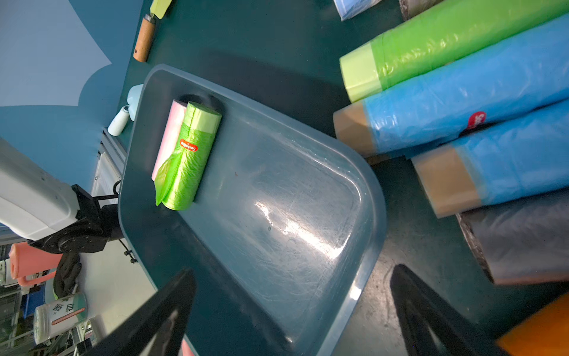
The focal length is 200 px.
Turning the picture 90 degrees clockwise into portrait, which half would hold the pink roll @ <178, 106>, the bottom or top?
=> top
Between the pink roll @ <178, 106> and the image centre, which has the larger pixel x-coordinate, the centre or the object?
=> the centre
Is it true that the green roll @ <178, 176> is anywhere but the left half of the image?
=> no
